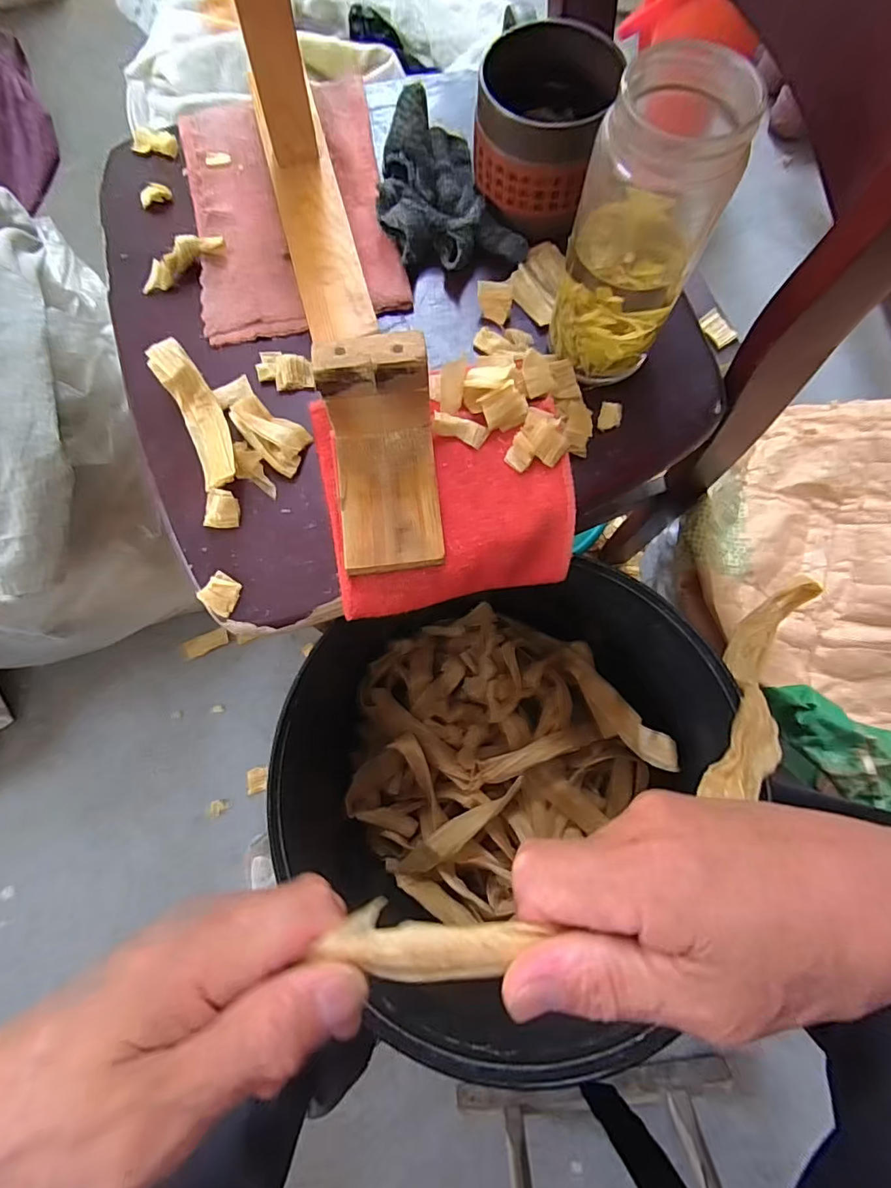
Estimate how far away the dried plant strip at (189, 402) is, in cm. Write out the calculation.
Edges: (161, 340), (228, 484)
Real size: about 10.4 cm
Apparent size = sqrt((228 - 161)^2 + (484 - 340)^2) = 159 px
Focal length: about 520 px
Distance = focal length * real size / apparent size = 520 * 10.4 / 159 = 34.0 cm
